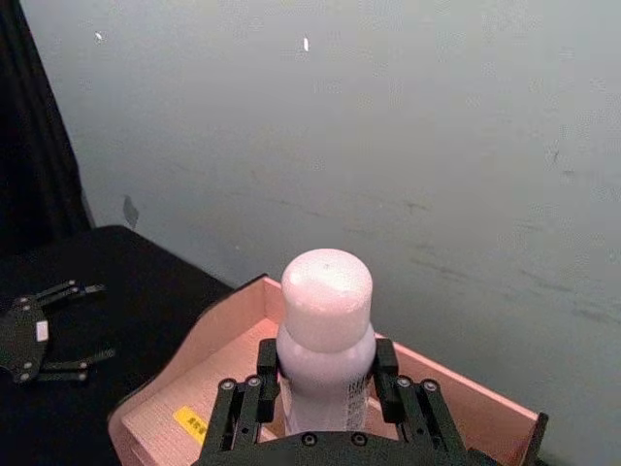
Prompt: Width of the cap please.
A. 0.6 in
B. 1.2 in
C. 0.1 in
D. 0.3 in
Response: B

